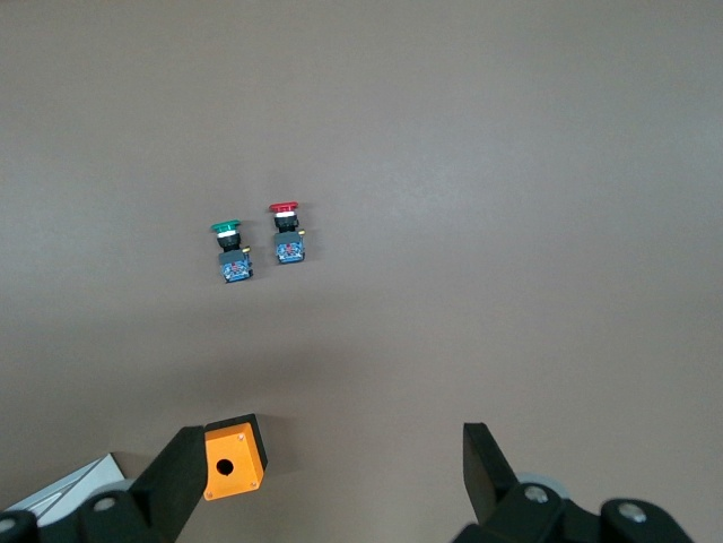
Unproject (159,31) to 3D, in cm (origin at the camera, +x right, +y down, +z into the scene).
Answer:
(-26.7, -31.6, 56.6)

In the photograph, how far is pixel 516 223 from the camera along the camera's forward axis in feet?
1.969

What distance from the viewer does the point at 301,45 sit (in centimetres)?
57.1

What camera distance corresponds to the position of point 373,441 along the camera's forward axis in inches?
24.70

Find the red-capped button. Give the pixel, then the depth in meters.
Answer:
(288, 232), 0.572 meters

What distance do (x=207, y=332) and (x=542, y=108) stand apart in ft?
1.807

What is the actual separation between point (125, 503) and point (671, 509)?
80.3 centimetres

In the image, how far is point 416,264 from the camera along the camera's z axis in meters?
0.603

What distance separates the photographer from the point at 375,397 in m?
0.621

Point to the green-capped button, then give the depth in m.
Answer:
(231, 251), 0.570 m

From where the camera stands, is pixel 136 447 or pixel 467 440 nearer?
pixel 467 440

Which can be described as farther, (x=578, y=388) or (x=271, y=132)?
(x=578, y=388)

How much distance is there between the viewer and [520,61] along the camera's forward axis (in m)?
0.579

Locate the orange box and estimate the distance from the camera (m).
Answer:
(234, 458), 0.563 m

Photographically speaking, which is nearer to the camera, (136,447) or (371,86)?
(371,86)

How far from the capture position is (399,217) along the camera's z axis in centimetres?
59.7

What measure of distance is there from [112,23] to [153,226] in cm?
26.7

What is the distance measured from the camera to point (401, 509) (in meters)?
0.639

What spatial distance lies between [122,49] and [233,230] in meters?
0.278

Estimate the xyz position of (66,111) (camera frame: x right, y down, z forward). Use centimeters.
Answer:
(-39.5, -21.4, 57.4)
